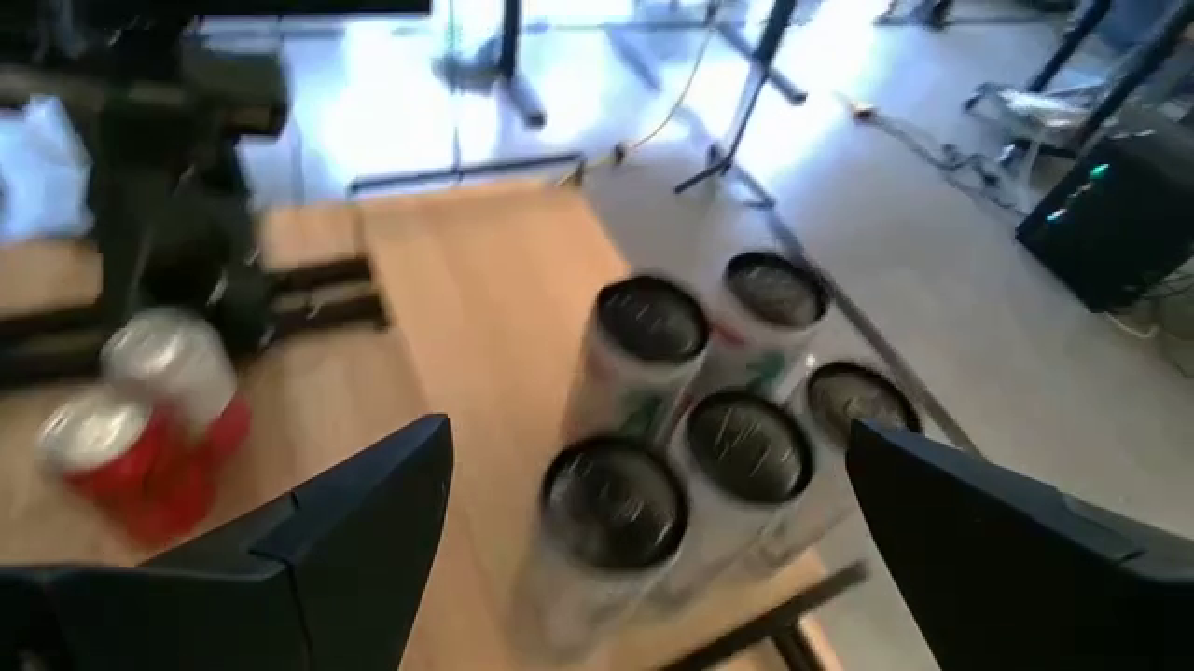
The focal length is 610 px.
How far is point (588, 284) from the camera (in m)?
0.493
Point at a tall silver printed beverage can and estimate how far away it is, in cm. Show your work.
Location: (644, 343)
Opposite edges: (582, 351), (693, 377)
Size in the image = √((693 − 582)² + (377 − 351)²) = 114 px
Actual size ≈ 5.1 cm
Distance from the camera = focal length × actual size / size in the image = 610 × 5.1 / 114 = 27.3 cm
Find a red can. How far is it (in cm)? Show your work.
Location: (168, 362)
Opposite edges: (166, 403), (219, 338)
Size in the image = √((219 − 166)² + (403 − 338)²) = 84 px
Actual size ≈ 5.6 cm
Distance from the camera = focal length × actual size / size in the image = 610 × 5.6 / 84 = 40.7 cm
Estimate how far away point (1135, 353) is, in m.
2.208
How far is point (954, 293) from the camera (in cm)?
223.1
